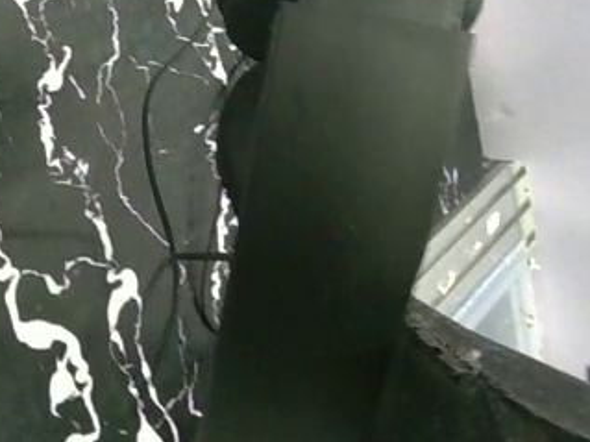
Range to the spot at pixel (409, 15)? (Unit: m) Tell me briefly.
The spot at pixel (409, 15) sits 0.103 m from the camera.
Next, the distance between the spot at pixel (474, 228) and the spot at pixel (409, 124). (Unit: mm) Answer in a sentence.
A straight line from the spot at pixel (474, 228) to the spot at pixel (409, 124) would be 524 mm long.
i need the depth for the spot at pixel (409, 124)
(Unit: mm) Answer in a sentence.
Seen from the camera, the spot at pixel (409, 124) lies at a depth of 104 mm.
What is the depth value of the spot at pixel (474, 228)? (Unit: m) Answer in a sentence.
The spot at pixel (474, 228) is at a depth of 0.616 m.
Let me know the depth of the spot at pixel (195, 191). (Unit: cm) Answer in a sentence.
Measured from the camera, the spot at pixel (195, 191) is 38.1 cm away.
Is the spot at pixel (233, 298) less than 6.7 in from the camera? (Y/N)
Y
